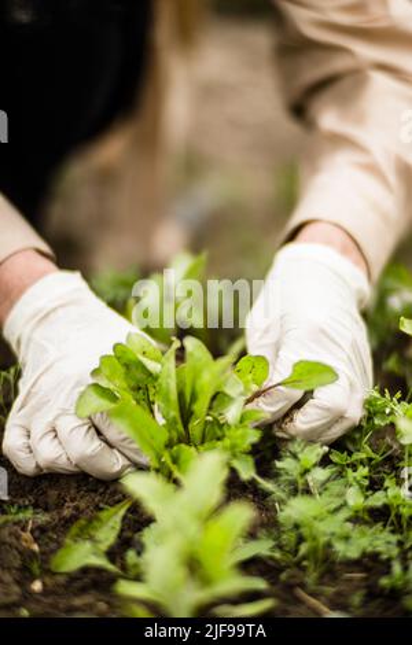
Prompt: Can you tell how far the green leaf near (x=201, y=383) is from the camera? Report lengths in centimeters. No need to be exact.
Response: 89 cm.

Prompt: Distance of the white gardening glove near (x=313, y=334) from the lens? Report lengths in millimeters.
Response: 1000 mm.

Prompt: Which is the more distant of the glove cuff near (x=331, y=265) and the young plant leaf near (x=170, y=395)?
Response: The glove cuff.

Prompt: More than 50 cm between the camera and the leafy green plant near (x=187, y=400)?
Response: Yes.

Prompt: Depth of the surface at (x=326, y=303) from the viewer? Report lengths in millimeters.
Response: 1024 mm.

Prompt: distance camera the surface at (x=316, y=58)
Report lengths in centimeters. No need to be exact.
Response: 126 cm.

